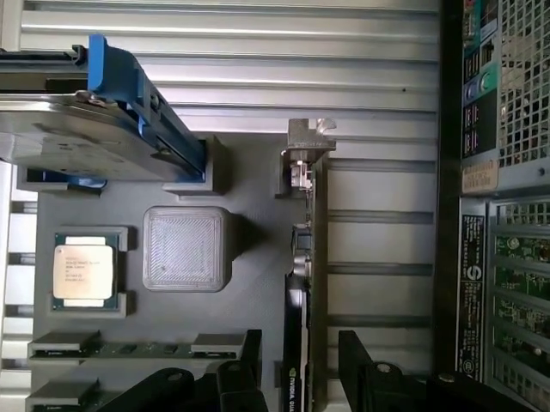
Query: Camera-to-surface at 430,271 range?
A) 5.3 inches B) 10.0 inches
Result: B
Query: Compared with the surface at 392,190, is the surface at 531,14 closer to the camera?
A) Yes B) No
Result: A
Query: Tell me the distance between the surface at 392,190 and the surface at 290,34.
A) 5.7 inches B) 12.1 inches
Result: A
